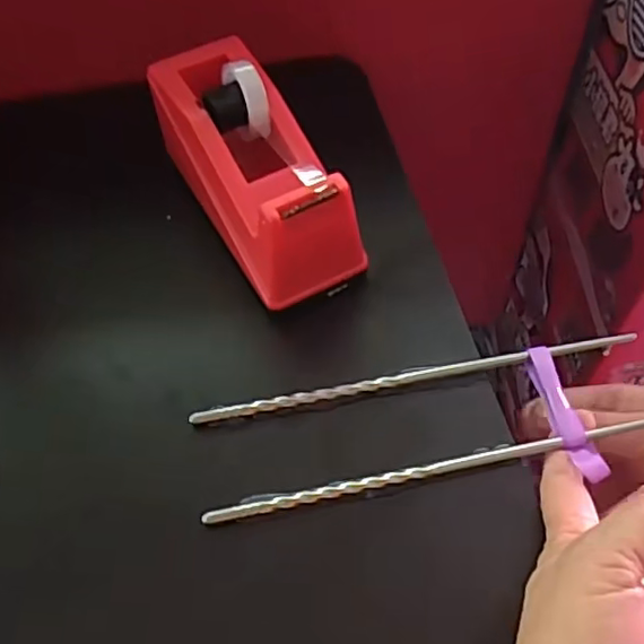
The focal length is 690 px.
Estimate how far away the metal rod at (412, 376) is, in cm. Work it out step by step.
Edges: (187, 421), (634, 336)
True size ≈ 22.3 cm
Apparent size = sqrt((634 - 187)^2 + (421 - 336)^2) = 455 px
Distance = focal length * true size / apparent size = 690 * 22.3 / 455 = 33.8 cm
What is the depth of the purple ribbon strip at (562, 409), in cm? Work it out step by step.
Edges: (529, 348), (597, 483)
True size ≈ 7.0 cm
Apparent size = sqrt((597 - 529)^2 + (483 - 348)^2) = 151 px
Distance = focal length * true size / apparent size = 690 * 7.0 / 151 = 32.0 cm
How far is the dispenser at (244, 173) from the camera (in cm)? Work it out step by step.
Edges: (184, 53), (334, 287)
True size ≈ 15.1 cm
Apparent size = sqrt((334 - 184)^2 + (287 - 53)^2) = 278 px
Distance = focal length * true size / apparent size = 690 * 15.1 / 278 = 37.5 cm
